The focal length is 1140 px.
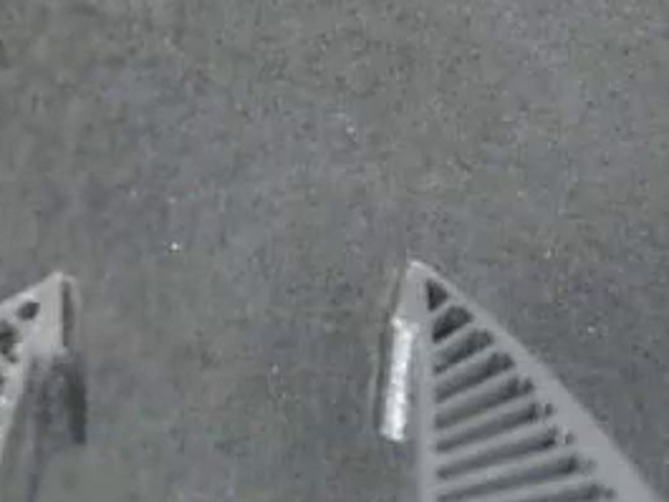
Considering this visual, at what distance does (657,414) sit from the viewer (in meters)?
0.188

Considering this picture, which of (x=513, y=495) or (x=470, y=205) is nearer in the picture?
(x=513, y=495)

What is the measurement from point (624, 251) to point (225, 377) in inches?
2.74

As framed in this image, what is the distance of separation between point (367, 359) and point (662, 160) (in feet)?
0.208

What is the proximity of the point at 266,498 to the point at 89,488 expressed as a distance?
27mm

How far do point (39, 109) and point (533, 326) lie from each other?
0.300 feet

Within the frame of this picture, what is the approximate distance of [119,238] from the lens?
0.189 m

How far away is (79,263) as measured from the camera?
187 millimetres

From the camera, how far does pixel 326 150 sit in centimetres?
20.0

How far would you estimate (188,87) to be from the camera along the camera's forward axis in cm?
20.1

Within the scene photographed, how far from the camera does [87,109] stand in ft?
0.649

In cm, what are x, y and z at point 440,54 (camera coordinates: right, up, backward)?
(1.9, 3.6, -20.9)

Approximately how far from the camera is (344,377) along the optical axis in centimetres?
18.5

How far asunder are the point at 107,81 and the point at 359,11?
0.159ft

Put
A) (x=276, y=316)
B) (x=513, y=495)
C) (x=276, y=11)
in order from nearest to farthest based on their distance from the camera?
1. (x=513, y=495)
2. (x=276, y=316)
3. (x=276, y=11)

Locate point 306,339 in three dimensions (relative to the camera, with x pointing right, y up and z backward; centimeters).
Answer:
(-0.5, -1.4, -18.7)

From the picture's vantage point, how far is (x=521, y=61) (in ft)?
0.690

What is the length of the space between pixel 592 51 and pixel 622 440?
0.070 m

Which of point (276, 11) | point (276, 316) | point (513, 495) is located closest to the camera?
point (513, 495)

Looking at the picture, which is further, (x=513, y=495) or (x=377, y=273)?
(x=377, y=273)

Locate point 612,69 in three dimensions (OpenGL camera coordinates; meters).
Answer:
(0.049, 0.033, -0.212)

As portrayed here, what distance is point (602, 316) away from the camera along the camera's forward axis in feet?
0.635

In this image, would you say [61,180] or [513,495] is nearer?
[513,495]
